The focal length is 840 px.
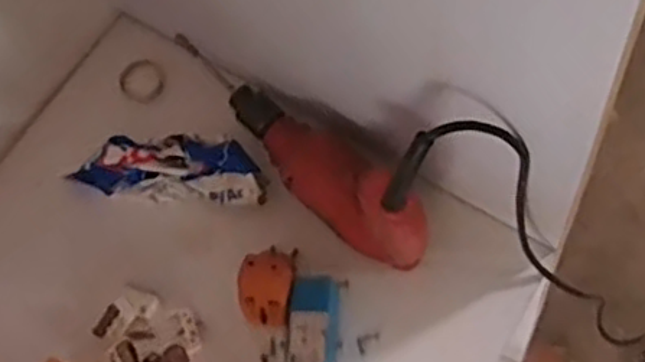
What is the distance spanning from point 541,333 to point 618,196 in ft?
0.972

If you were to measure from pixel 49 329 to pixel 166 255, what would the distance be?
10.9 centimetres

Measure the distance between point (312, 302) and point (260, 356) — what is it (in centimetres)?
6.7

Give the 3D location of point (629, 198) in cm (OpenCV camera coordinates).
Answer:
(57.1, 3.4, 151.2)

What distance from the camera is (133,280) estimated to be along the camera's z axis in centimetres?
72.7

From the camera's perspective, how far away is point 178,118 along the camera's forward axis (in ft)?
2.566

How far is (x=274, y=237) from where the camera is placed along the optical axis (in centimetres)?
71.6

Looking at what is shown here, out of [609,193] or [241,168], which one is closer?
[241,168]

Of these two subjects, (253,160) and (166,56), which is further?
(166,56)

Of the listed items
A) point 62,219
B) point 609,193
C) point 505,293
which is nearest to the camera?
point 505,293

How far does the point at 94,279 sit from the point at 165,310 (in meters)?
0.069

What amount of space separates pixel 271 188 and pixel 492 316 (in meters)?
0.213

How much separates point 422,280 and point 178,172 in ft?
0.735

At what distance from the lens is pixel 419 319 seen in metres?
0.687

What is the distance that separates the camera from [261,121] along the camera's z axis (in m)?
0.731

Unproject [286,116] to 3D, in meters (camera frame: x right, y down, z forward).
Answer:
(-0.031, -0.057, 0.732)

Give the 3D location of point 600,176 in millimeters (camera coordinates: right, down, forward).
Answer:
(518, -7, 1516)

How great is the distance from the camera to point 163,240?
73.2cm

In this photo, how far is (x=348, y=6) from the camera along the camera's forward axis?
735mm

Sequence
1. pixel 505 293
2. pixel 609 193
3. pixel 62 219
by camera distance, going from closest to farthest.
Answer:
pixel 505 293 < pixel 62 219 < pixel 609 193

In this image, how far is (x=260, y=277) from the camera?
66.1 centimetres

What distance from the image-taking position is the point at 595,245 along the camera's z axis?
1482mm

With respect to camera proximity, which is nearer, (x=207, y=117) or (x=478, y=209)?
(x=478, y=209)
